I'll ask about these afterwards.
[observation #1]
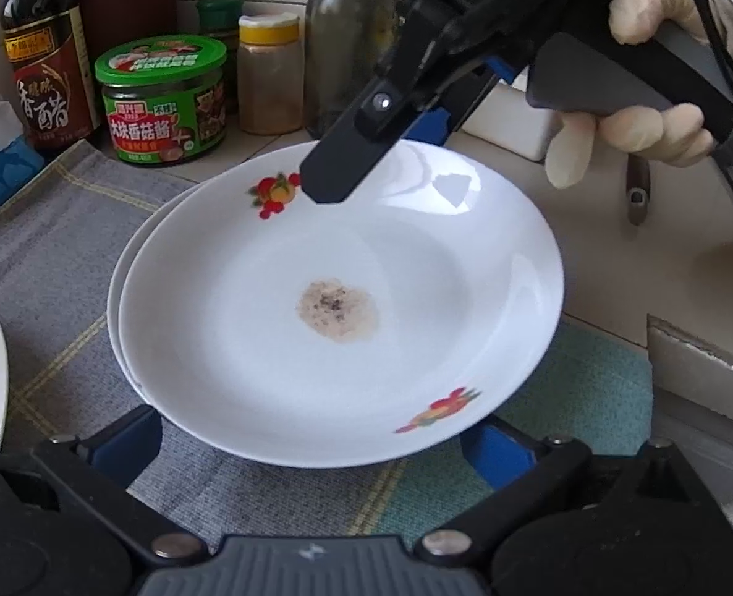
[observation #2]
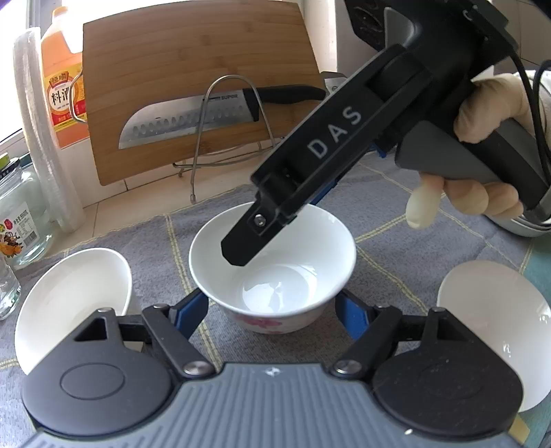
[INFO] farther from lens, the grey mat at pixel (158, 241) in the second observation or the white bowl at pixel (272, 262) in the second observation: grey mat
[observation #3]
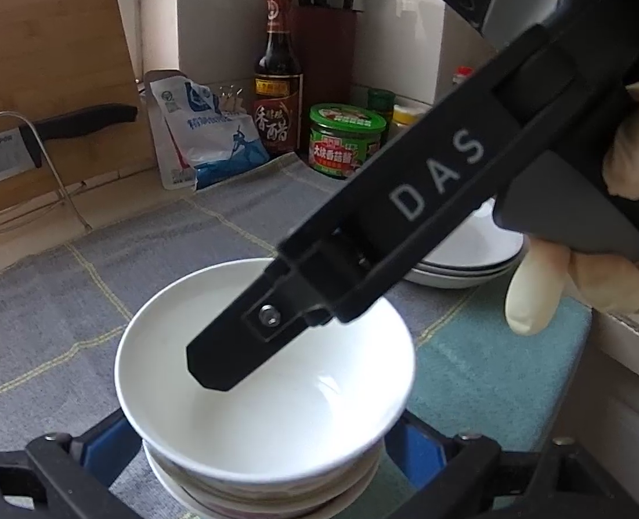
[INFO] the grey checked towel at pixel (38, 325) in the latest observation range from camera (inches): 10.8
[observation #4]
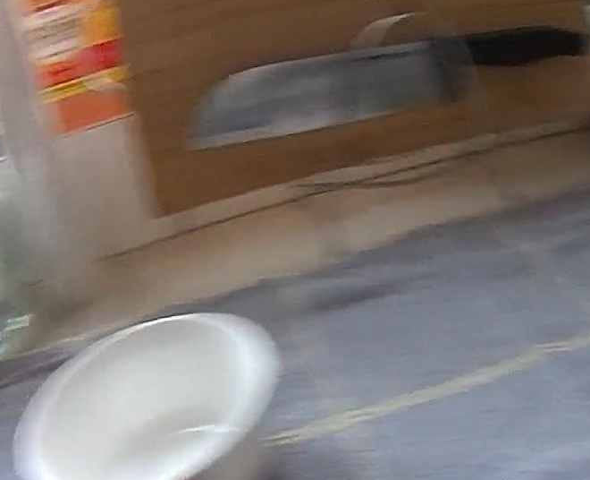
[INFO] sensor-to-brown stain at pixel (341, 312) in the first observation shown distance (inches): 8.0
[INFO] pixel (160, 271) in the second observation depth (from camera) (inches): 8.6
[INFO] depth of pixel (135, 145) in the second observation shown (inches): 10.8
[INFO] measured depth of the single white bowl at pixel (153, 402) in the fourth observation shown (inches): 12.6
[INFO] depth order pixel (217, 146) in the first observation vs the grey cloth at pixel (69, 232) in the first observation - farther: pixel (217, 146) in the first observation
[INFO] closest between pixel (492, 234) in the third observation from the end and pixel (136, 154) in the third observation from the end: pixel (492, 234) in the third observation from the end
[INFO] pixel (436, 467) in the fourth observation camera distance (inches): 10.7
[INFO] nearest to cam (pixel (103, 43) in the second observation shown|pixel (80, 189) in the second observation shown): pixel (103, 43) in the second observation shown
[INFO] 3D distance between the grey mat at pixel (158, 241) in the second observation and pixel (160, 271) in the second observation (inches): 1.9
